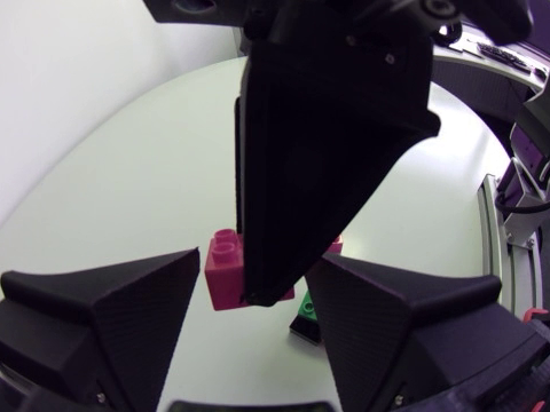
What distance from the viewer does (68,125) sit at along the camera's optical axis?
49.9 centimetres

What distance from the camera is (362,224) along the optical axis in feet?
0.995

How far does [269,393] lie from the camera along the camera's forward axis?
193 millimetres

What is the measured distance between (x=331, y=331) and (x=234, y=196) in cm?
27.5

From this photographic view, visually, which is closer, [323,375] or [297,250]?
[297,250]

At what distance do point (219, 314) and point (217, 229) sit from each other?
11.1cm

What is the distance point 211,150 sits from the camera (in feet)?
1.414

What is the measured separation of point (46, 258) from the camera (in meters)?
0.303

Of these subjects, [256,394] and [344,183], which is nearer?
[344,183]

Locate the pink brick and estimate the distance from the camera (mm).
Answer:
(225, 271), 91 mm

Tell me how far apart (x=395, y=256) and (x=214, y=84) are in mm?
607

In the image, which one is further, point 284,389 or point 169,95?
point 169,95

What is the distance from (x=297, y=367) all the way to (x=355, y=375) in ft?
0.517

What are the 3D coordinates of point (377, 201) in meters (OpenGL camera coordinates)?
(0.134, 0.003, -0.323)

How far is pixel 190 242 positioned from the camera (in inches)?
12.25

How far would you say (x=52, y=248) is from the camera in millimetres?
316

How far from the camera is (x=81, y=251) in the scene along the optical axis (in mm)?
311

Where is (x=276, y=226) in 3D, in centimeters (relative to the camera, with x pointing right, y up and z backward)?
(0.0, -0.5, -6.6)
